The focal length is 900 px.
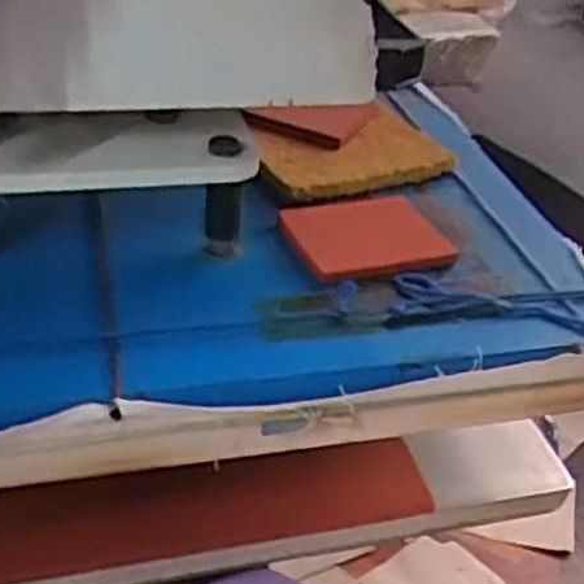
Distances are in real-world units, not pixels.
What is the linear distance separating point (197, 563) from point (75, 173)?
0.24 metres

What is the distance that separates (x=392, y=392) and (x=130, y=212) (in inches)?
7.71

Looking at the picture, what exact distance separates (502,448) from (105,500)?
0.889 ft

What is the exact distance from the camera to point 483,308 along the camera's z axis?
51.8 cm

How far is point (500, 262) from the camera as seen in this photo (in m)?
0.56

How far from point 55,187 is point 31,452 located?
0.462 feet

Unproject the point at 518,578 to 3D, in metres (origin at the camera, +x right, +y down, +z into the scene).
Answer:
(0.435, 0.550, 1.691)

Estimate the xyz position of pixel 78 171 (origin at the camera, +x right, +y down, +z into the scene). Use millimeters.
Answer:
(-113, -63, 490)

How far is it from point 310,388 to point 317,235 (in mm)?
127

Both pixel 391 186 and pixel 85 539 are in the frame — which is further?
pixel 391 186

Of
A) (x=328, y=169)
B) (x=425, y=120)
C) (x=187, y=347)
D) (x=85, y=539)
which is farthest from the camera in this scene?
(x=425, y=120)

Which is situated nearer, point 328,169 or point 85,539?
point 85,539

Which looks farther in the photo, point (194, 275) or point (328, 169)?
point (328, 169)

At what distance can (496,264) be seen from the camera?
1.834ft

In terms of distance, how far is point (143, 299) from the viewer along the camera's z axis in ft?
1.68

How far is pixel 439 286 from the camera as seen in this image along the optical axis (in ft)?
1.75

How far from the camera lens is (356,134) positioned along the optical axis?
2.245 ft

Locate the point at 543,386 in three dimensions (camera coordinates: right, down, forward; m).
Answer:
(0.144, 0.054, 0.509)

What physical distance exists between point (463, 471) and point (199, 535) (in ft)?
0.61

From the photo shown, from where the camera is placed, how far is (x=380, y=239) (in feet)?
1.84

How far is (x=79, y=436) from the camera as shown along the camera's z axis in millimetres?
441

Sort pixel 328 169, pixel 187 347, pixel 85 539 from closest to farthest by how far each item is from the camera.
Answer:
pixel 187 347
pixel 85 539
pixel 328 169

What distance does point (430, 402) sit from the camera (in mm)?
492
